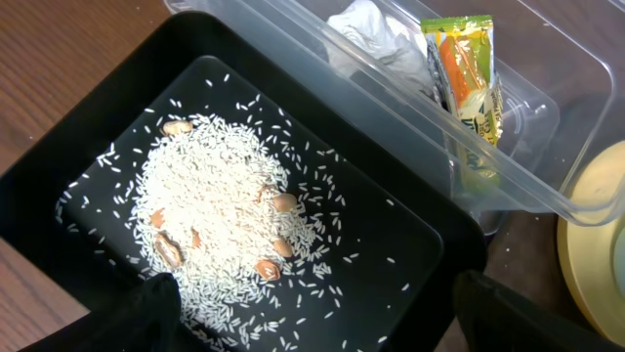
Seen from the camera, the spot at pixel <82, 221> lies at a depth of 22 cm.
The real-world distance between the spot at pixel <490, 307> and the spot at pixel <507, 279> is approximately 21 cm.
A straight line from the spot at pixel <398, 177> to the spot at pixel <82, 221> would be 23 cm long.
